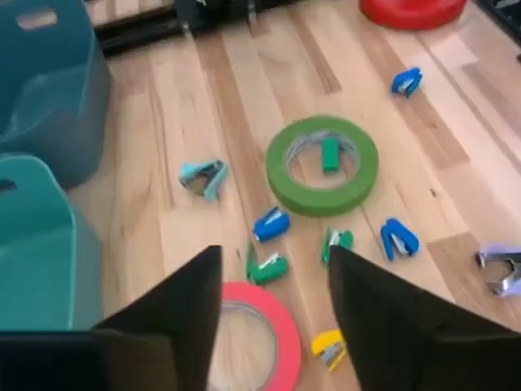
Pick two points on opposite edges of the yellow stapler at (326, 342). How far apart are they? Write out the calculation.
Real span ≈ 2.8 cm
Opposite edges: (319, 334), (341, 358)
Apparent span = √((341 − 319)² + (358 − 334)²) = 33 px
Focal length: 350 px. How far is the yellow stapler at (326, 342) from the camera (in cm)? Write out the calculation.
Distance = focal length × real span / apparent span = 350 × 2.8 / 33 = 29.7 cm
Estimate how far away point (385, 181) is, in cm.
38.3
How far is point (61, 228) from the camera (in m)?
0.410
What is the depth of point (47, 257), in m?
0.402
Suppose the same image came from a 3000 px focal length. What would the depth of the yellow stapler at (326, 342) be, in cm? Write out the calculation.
Distance = focal length × real span / apparent span = 3000 × 2.8 / 33 = 254.5 cm
